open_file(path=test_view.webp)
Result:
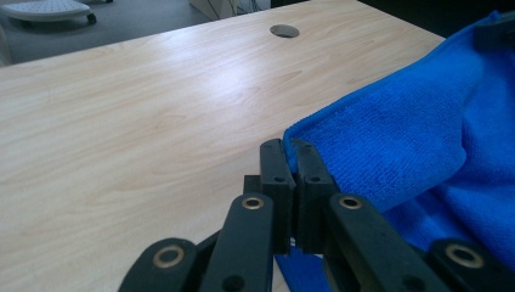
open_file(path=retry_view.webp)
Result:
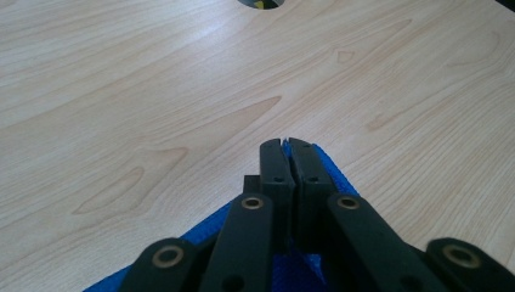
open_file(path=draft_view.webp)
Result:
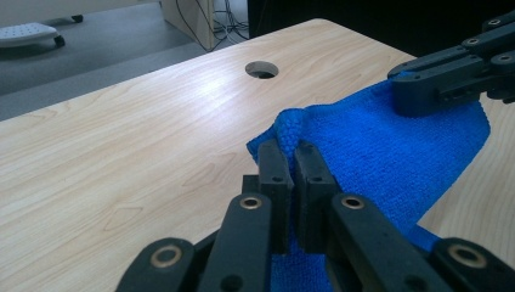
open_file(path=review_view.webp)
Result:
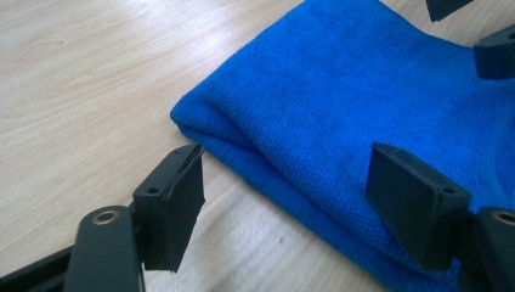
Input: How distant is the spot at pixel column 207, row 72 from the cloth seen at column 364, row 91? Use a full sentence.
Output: Measured point to point, the cloth seen at column 364, row 91 and the spot at pixel column 207, row 72 are 100 millimeters apart.
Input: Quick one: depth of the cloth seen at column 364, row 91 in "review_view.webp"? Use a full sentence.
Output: The cloth seen at column 364, row 91 in "review_view.webp" is at a depth of 140 millimeters.
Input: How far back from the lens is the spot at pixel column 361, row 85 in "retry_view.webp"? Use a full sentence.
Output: The distance from the camera to the spot at pixel column 361, row 85 in "retry_view.webp" comes out to 198 millimeters.
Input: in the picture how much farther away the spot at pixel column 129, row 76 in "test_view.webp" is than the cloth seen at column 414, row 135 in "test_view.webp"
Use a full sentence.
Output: Relative to the camera, the spot at pixel column 129, row 76 in "test_view.webp" is deeper than the cloth seen at column 414, row 135 in "test_view.webp" by 147 millimeters.
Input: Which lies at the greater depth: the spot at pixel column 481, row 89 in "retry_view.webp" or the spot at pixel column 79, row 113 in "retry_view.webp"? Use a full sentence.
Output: Between the spot at pixel column 481, row 89 in "retry_view.webp" and the spot at pixel column 79, row 113 in "retry_view.webp", the object deeper in the scene is the spot at pixel column 481, row 89 in "retry_view.webp".
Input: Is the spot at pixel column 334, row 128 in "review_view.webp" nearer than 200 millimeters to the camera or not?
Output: yep
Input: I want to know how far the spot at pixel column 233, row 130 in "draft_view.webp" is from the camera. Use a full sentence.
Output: The spot at pixel column 233, row 130 in "draft_view.webp" sits 292 millimeters from the camera.
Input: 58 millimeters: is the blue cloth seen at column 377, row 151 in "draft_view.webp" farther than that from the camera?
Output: yep
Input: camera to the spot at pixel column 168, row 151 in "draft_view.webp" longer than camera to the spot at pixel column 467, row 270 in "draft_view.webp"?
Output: yep
